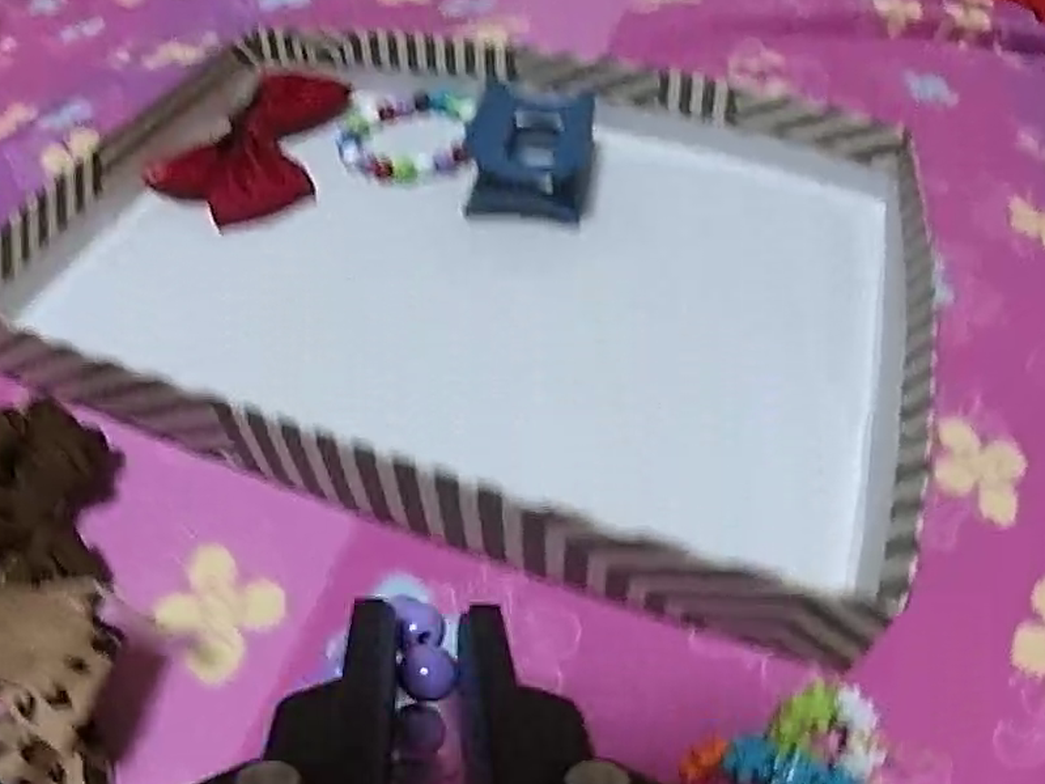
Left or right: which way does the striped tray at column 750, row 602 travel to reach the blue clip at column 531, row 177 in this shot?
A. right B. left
B

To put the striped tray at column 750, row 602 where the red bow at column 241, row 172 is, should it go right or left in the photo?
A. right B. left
B

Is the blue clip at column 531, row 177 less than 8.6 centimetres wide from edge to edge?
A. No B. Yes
B

